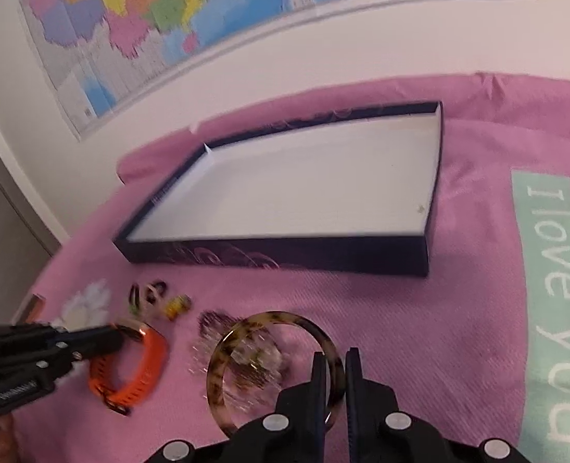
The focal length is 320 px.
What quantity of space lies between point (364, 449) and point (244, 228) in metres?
0.219

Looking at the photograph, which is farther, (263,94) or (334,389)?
(263,94)

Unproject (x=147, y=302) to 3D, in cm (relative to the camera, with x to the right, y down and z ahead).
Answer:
(-11.7, 5.5, 24.6)

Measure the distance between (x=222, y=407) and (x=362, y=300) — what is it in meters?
0.090

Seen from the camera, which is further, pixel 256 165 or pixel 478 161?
pixel 256 165

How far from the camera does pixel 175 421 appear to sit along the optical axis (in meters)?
0.149

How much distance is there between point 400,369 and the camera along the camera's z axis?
0.125 metres

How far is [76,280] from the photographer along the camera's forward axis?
357 millimetres

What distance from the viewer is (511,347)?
0.107 meters

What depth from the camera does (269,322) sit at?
0.422 feet

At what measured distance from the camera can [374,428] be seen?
6.5 centimetres

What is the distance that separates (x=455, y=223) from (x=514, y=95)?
20.6cm

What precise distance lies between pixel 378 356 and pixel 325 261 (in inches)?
2.58

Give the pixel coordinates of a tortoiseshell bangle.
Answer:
(227,355)

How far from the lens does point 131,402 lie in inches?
6.42

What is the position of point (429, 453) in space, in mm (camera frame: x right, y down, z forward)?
(29, 46, 50)

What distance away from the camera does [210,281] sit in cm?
23.1

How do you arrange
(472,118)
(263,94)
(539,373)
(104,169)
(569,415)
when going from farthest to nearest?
(104,169) > (263,94) > (472,118) > (539,373) > (569,415)
